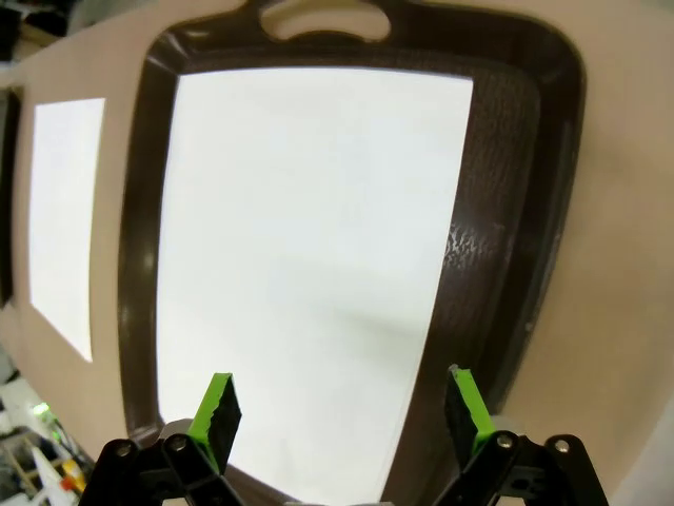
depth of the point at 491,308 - 18.1 centimeters
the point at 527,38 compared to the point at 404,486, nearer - the point at 527,38
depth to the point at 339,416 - 22.7 centimeters
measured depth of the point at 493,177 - 17.1 centimeters
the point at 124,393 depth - 29.9 centimeters
